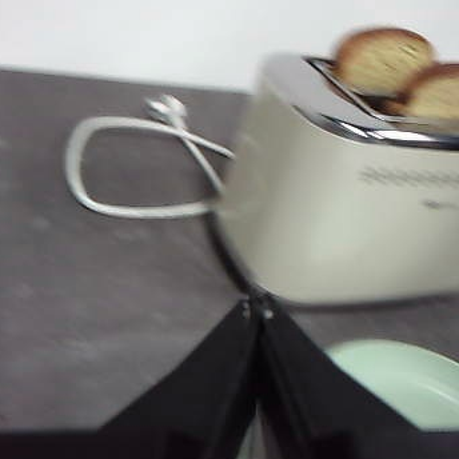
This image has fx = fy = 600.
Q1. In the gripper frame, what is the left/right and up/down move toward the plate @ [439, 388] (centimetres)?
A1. Right by 13.9 centimetres, down by 23.1 centimetres

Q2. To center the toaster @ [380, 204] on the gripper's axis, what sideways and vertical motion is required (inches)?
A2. Right by 3.6 inches, down by 3.7 inches

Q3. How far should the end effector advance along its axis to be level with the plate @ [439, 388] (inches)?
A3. 10.5 inches

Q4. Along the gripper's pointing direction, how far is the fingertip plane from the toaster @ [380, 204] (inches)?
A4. 11.9 inches

